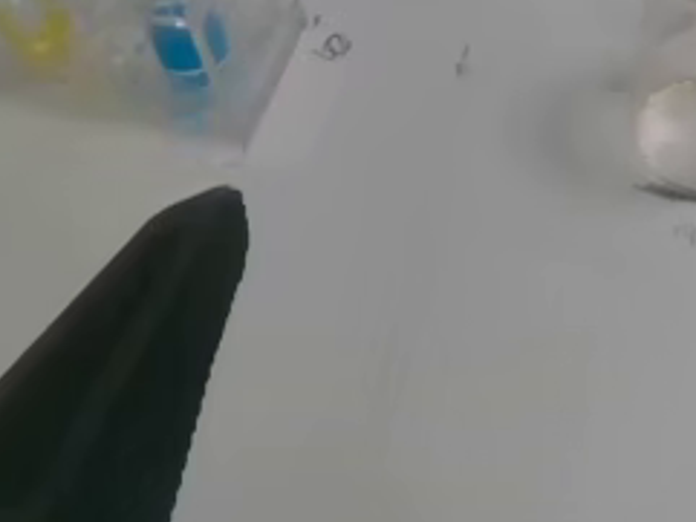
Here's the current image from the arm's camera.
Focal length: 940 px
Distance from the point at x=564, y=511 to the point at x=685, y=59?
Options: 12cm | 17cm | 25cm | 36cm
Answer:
17cm
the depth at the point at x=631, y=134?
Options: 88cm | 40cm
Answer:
40cm
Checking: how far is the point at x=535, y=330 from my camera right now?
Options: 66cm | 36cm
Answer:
36cm
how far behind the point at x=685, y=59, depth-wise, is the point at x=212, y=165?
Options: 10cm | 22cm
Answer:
10cm
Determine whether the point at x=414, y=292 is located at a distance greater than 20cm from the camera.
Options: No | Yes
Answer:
Yes
